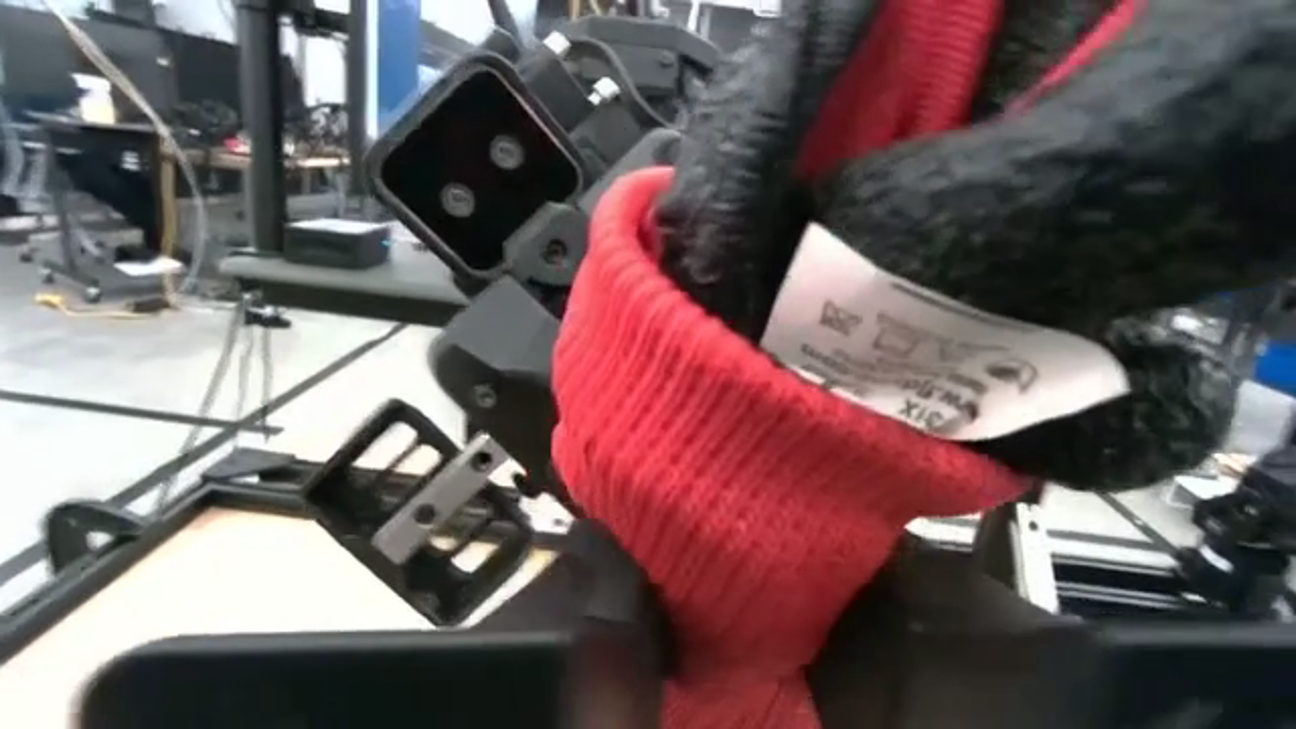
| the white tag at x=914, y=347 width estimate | 0.014m |
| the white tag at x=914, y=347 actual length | 0.033m |
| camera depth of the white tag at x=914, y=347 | 0.066m |
